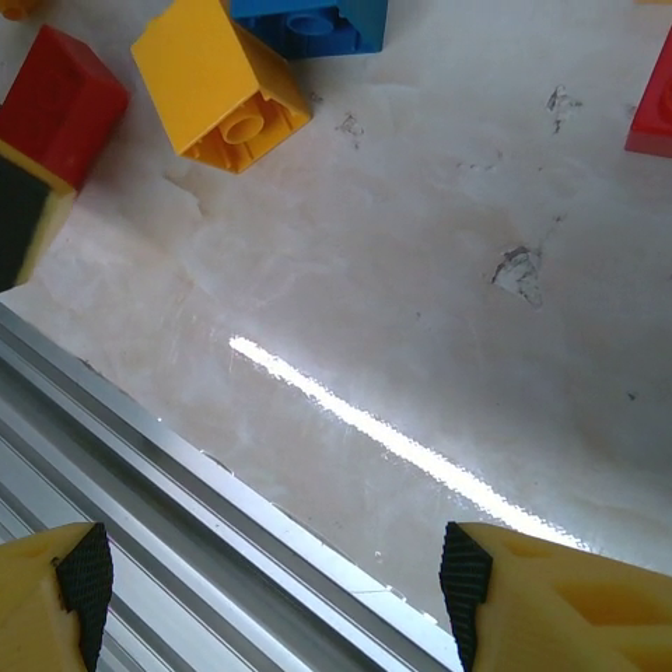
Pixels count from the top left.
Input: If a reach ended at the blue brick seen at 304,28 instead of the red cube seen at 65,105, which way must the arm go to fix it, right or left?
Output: Left.
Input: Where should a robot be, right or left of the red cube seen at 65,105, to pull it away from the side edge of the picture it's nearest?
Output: Right.
